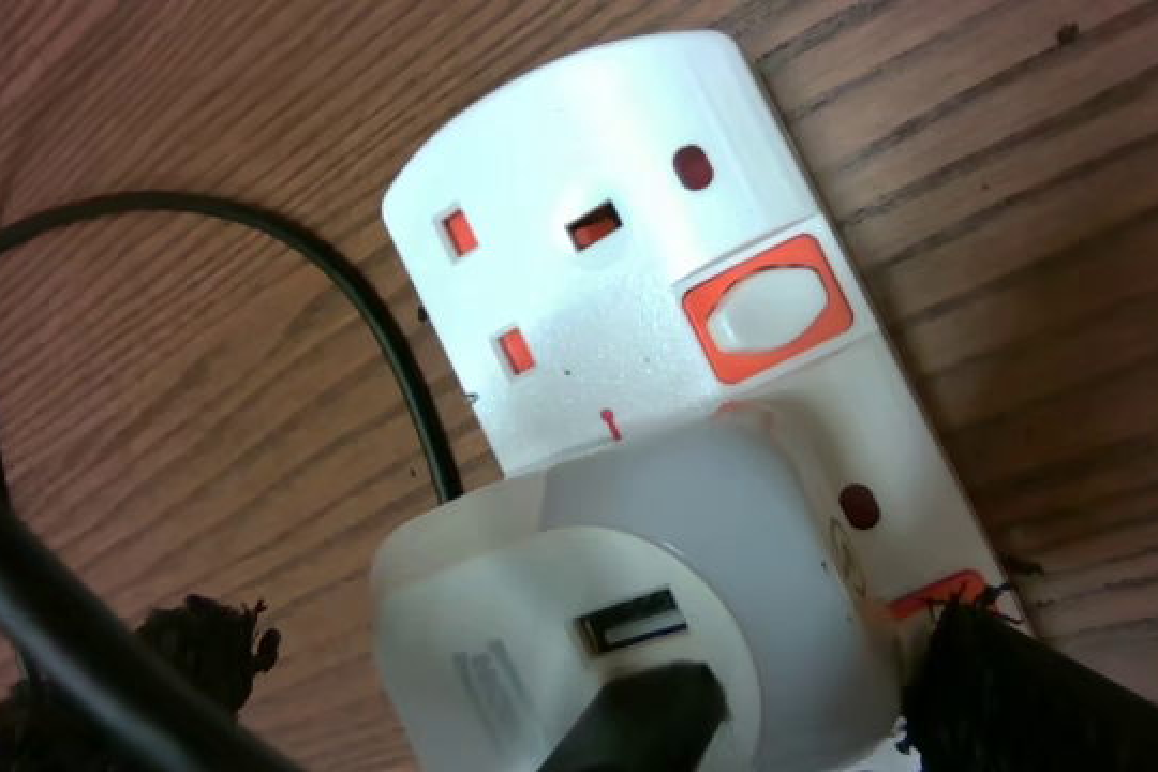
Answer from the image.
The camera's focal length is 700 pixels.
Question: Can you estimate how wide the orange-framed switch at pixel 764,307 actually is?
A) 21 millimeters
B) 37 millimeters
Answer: A

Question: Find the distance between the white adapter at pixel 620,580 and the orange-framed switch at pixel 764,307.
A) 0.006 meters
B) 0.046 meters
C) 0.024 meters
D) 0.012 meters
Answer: B

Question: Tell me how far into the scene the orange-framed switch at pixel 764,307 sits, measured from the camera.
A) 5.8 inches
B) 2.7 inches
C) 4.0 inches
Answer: C

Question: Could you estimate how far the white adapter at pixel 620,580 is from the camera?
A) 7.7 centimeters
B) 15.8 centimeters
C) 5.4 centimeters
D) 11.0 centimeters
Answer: A

